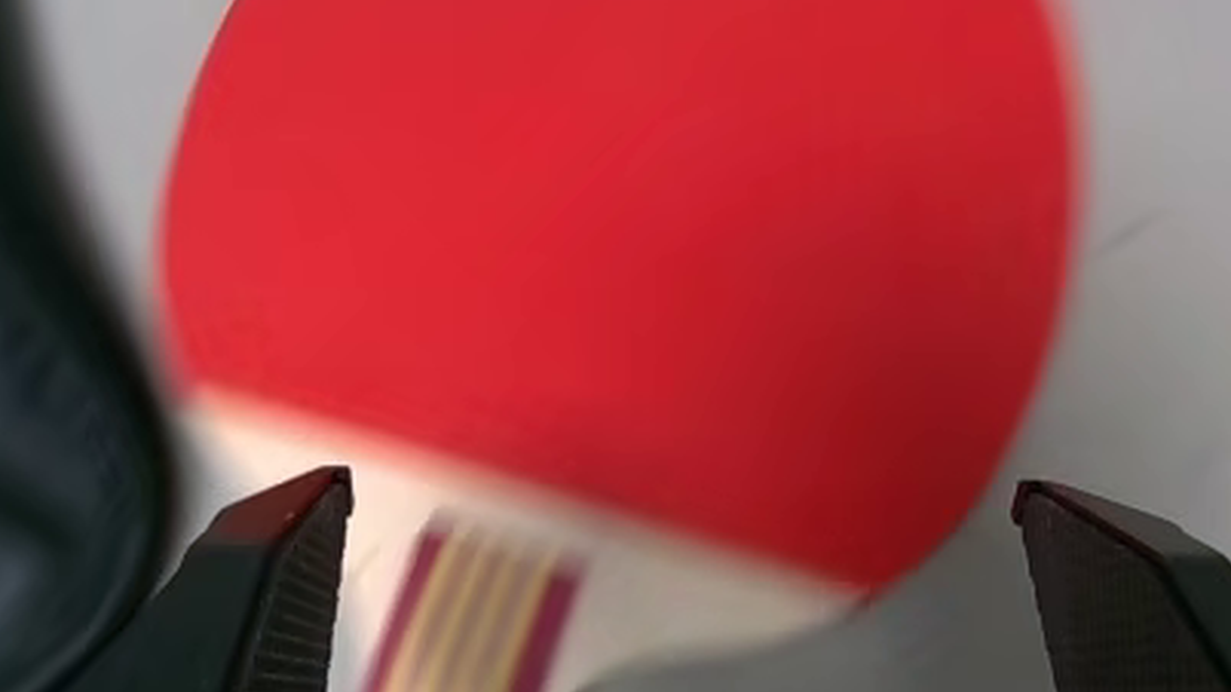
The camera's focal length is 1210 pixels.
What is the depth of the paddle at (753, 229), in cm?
22.7
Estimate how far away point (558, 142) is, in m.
0.226
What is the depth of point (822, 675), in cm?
20.9
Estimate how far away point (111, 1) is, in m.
0.237
